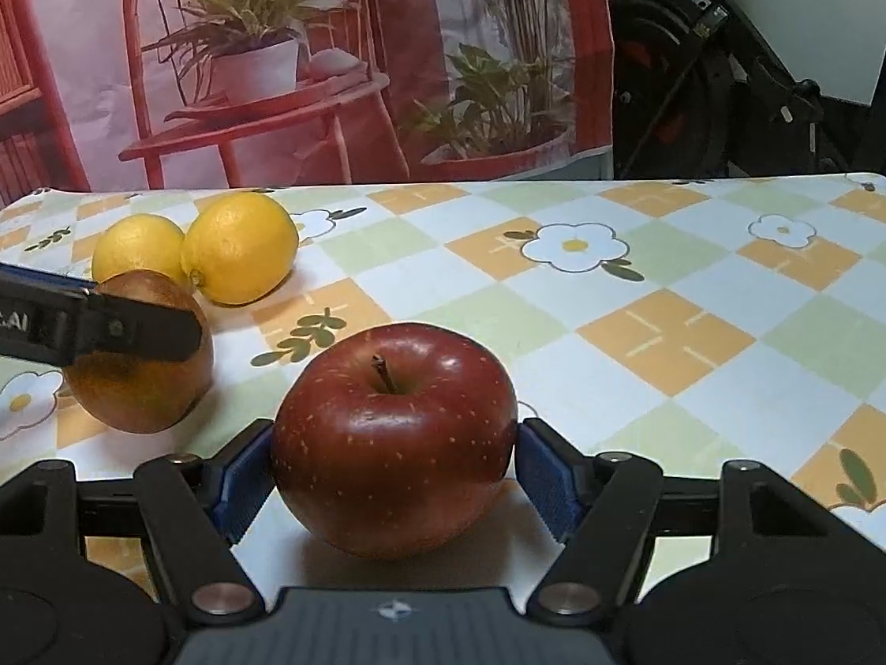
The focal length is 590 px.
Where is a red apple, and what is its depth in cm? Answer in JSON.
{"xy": [395, 435], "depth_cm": 11.3}
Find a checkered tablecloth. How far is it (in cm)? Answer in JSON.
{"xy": [675, 317], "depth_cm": 23.3}
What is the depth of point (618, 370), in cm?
21.2
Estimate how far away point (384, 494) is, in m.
0.112
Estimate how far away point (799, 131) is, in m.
0.809
